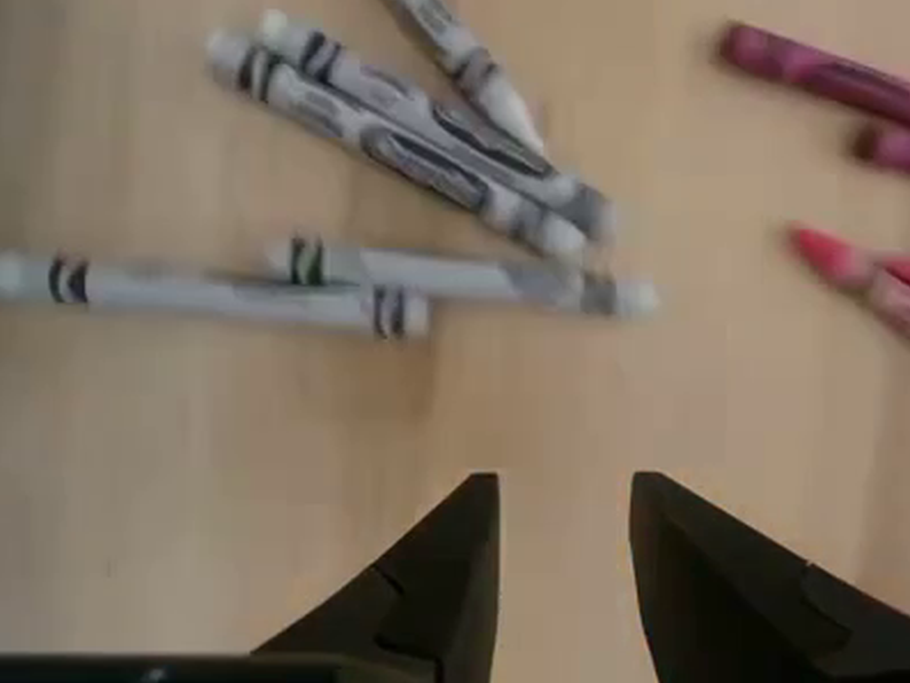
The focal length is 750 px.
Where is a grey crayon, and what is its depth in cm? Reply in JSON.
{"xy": [489, 152], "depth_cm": 15.1}
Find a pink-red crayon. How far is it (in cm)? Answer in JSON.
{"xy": [778, 58], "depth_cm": 16.1}
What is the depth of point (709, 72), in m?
0.164
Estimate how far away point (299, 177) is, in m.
0.150
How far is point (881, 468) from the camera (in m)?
0.180
